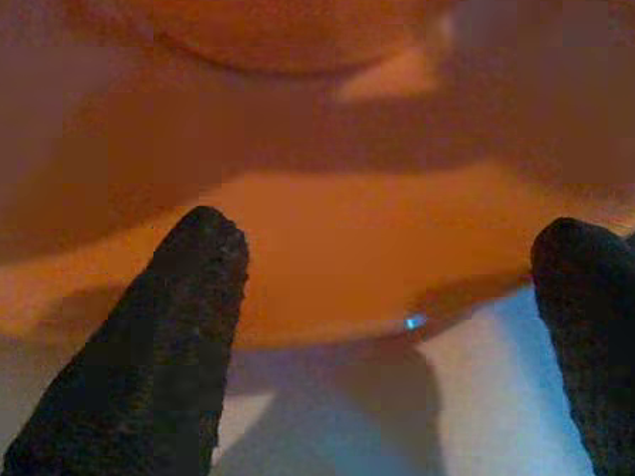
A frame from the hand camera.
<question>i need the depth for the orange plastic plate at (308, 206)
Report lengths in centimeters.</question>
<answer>13.2 cm.</answer>
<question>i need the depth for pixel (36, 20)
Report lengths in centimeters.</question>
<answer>16.3 cm.</answer>
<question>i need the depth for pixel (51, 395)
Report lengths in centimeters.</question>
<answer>6.4 cm.</answer>
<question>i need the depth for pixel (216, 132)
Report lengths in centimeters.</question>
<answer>14.9 cm.</answer>
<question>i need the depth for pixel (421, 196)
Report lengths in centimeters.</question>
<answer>13.3 cm.</answer>
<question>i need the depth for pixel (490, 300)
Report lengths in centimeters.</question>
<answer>10.9 cm.</answer>
